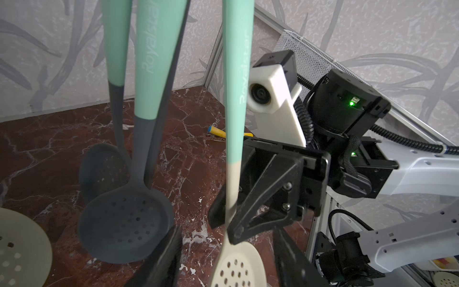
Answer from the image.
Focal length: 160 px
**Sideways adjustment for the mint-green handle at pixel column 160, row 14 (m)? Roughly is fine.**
Approximately 0.03 metres to the left.

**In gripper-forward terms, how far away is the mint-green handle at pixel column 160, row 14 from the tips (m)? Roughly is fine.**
The mint-green handle at pixel column 160, row 14 is 0.02 metres ahead.

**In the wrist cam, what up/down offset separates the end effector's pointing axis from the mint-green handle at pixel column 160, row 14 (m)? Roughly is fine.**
About 0.10 metres up.

